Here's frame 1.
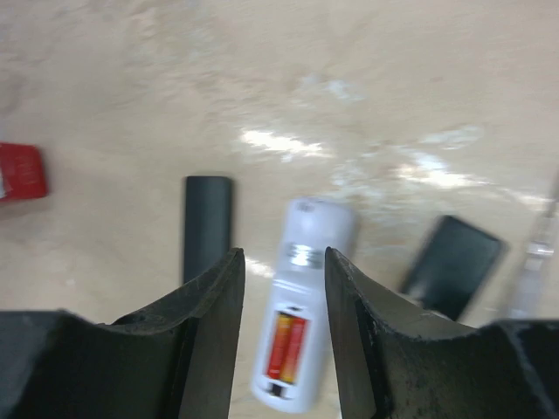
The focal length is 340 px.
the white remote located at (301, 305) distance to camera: 0.216 m
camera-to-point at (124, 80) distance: 0.285 m
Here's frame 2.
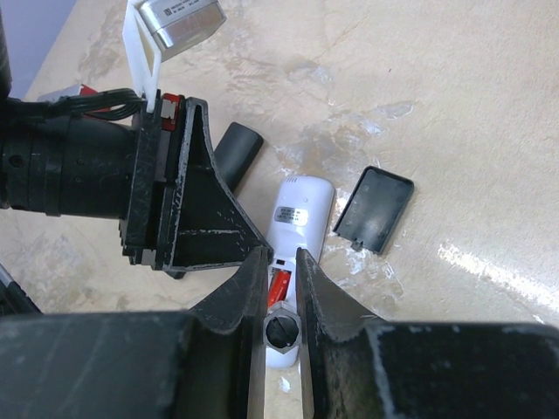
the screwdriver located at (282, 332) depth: 0.106 m
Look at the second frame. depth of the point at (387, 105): 0.266 m
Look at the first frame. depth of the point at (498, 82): 0.198 m
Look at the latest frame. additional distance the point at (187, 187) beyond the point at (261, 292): 0.105 m
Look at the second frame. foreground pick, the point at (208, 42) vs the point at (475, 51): the point at (475, 51)
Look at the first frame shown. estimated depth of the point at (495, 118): 0.198 m
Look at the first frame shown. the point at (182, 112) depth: 0.267 m
